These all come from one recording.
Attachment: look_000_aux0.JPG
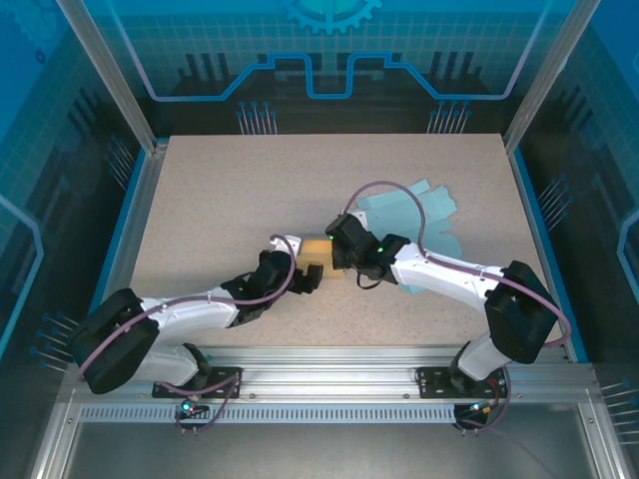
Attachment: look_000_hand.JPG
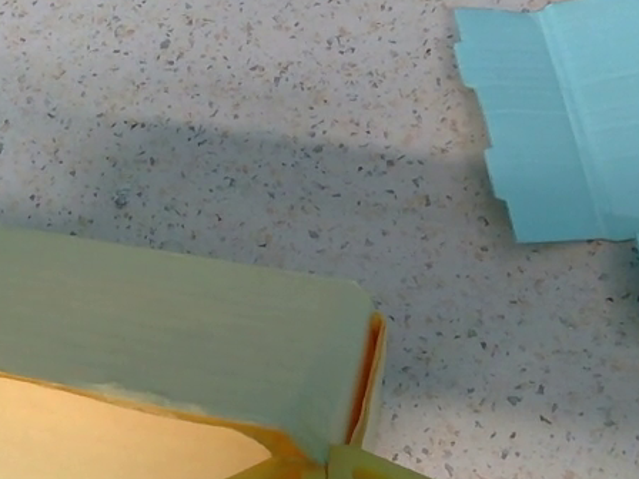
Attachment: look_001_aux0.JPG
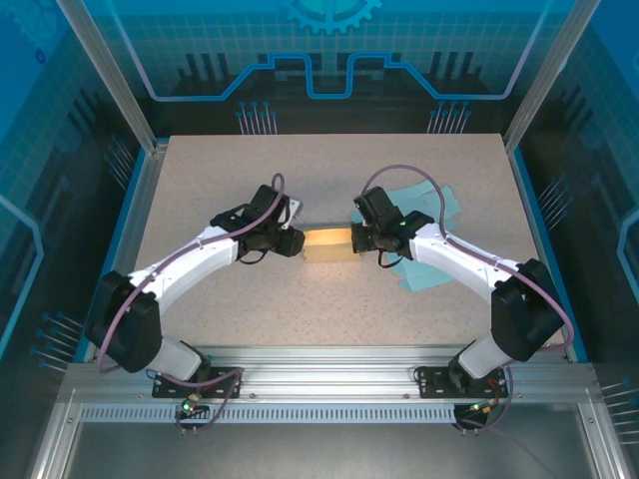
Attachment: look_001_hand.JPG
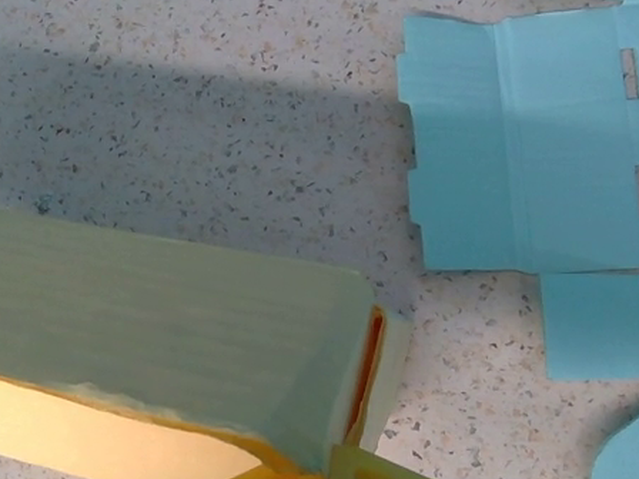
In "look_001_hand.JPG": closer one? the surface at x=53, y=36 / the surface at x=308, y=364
The surface at x=308, y=364.

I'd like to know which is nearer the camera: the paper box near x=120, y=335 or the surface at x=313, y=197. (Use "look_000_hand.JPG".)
The paper box near x=120, y=335.

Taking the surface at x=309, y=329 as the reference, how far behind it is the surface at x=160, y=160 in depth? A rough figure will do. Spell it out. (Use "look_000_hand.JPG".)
One hundred thirty-six millimetres.

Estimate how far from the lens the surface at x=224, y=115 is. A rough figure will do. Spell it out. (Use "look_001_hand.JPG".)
Two hundred thirty-one millimetres.

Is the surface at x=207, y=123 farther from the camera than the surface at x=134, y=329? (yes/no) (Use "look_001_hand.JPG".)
Yes.

